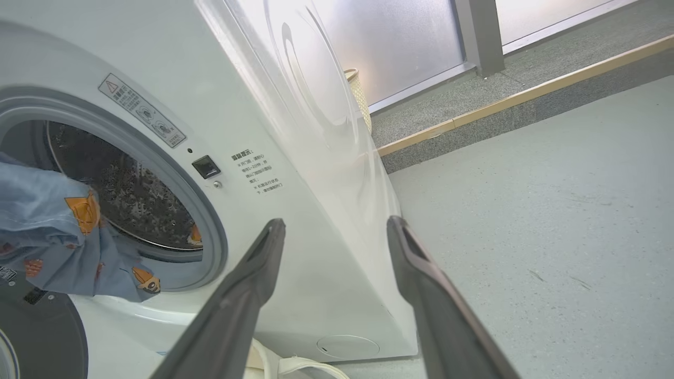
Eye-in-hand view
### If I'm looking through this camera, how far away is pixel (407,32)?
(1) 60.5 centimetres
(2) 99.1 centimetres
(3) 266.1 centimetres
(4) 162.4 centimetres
(2)

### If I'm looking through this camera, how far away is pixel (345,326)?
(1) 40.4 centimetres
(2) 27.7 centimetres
(1)

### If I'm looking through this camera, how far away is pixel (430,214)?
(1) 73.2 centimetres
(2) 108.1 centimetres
(1)

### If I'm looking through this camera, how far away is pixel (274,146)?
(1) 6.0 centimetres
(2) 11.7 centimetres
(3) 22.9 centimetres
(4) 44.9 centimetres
(3)

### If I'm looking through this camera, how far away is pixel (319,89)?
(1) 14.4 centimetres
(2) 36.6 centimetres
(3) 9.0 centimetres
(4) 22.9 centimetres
(2)

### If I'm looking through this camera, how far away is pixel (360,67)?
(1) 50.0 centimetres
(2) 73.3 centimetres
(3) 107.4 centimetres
(3)

